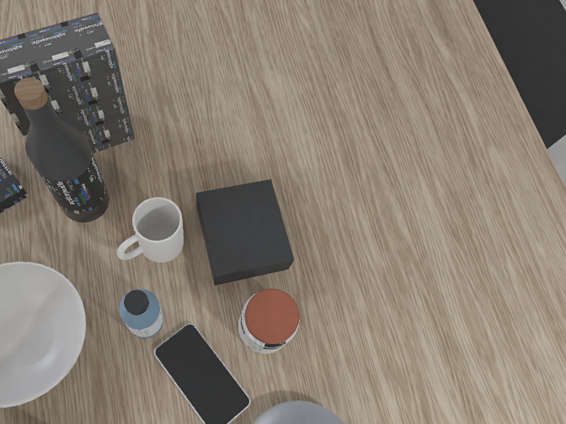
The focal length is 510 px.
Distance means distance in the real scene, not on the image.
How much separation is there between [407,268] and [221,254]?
31.2 cm

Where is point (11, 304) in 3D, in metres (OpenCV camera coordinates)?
(-0.397, 0.136, 0.723)

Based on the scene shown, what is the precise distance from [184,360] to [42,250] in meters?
0.279

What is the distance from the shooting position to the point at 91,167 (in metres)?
0.684

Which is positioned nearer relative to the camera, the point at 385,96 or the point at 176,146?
the point at 176,146

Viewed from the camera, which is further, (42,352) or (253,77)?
(253,77)

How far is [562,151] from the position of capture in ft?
5.775

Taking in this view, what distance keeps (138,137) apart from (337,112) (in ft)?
1.195

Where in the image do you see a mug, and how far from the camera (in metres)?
(155,226), 0.807 metres

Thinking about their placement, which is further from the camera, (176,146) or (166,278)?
(176,146)

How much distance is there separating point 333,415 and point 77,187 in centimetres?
48.0

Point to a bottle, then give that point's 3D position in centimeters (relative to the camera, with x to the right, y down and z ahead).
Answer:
[61, 156], at (-27.4, -7.0, 61.7)

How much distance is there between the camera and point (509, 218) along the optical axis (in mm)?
919

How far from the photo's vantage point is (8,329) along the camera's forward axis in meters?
0.714

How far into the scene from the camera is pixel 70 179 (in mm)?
660

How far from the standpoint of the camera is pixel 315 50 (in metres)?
0.999

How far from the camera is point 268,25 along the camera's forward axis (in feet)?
3.298

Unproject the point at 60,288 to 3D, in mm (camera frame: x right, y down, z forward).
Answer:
(-321, 110, 718)

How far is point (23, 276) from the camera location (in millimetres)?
713
